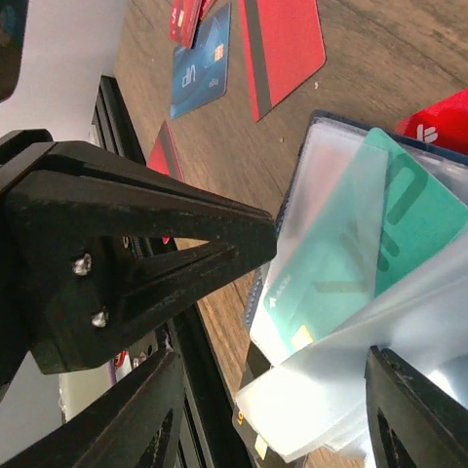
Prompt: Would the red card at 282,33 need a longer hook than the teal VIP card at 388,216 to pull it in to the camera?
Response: yes

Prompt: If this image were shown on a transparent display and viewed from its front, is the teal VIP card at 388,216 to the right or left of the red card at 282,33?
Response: right

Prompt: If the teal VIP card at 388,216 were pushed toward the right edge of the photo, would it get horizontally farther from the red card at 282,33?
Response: yes

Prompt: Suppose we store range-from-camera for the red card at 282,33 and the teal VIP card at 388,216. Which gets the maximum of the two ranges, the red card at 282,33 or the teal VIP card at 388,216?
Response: the red card

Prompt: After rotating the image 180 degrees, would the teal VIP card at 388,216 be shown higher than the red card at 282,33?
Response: yes

